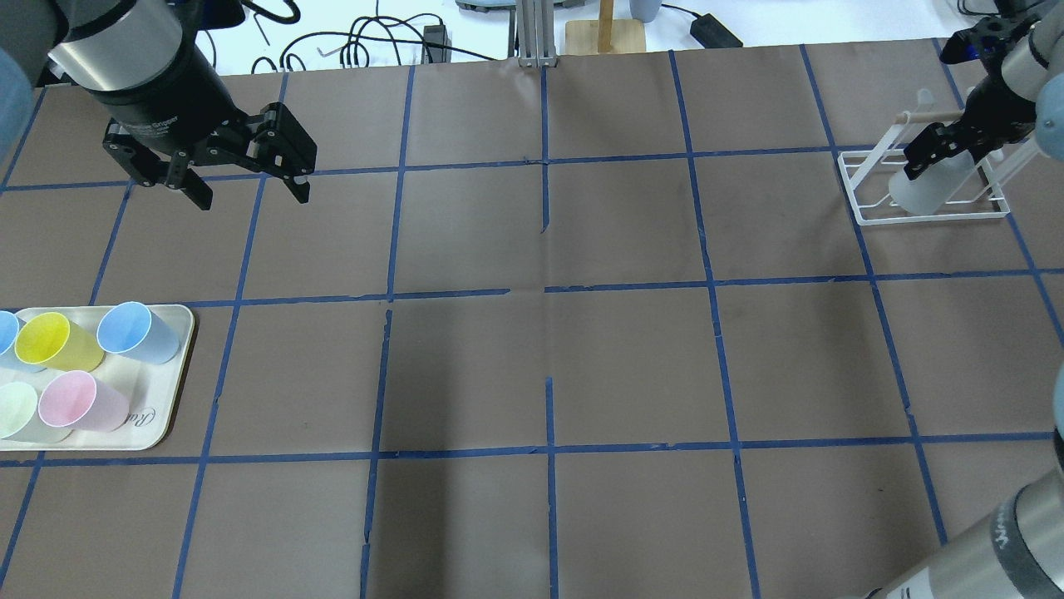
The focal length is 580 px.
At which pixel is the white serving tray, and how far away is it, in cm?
(151, 393), 84.1 cm
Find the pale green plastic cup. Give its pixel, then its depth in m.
(19, 413), 0.801 m
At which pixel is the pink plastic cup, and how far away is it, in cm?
(76, 400), 81.0 cm
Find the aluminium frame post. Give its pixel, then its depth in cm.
(535, 18), 97.2 cm
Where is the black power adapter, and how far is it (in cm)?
(707, 30), 116.4 cm
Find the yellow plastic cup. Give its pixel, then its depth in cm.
(47, 338), 84.3 cm
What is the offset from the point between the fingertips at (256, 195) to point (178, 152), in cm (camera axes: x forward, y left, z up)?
-9.1, 1.6, 1.7
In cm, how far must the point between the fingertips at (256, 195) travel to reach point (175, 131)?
13.6
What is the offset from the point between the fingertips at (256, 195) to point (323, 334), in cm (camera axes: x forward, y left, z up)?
33.6, 6.0, -14.8
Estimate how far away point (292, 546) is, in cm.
75.1
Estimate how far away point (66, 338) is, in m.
0.811
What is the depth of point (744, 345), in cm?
83.2
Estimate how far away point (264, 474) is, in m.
0.796
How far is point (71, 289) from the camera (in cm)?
93.7
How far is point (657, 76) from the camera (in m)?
1.043
